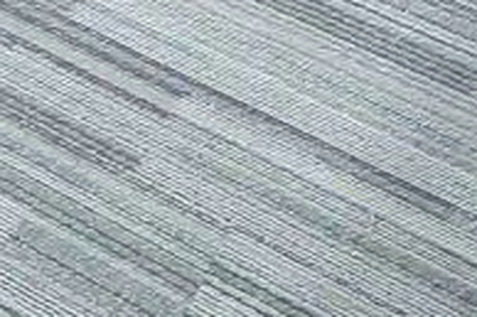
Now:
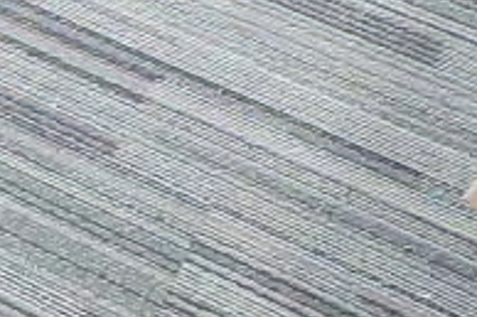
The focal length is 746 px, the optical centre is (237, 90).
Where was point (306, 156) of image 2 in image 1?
[332, 180]
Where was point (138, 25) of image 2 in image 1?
[167, 40]
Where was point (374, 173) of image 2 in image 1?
[404, 202]
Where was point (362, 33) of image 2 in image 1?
[397, 58]
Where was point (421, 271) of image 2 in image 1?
[450, 308]
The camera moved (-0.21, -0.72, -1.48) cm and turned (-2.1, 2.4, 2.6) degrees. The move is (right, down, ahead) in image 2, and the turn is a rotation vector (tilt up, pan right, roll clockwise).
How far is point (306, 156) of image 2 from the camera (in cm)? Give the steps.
Same point in image 1: (332, 180)
Lens distortion: small
Without the rotation = (332, 180) rotated by (2.1, -2.4, -2.6) degrees = (303, 148)
Disparity in y = 148 - 156 = -8 px, too small to triangulate
Estimated depth ≈ 62.0 cm
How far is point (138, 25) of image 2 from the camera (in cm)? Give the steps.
Same point in image 1: (167, 40)
Lens distortion: small
Without the rotation = (167, 40) rotated by (2.1, -2.4, -2.6) degrees = (132, 16)
Disparity in y = 16 - 25 = -9 px, too small to triangulate
Estimated depth ≈ 66.9 cm
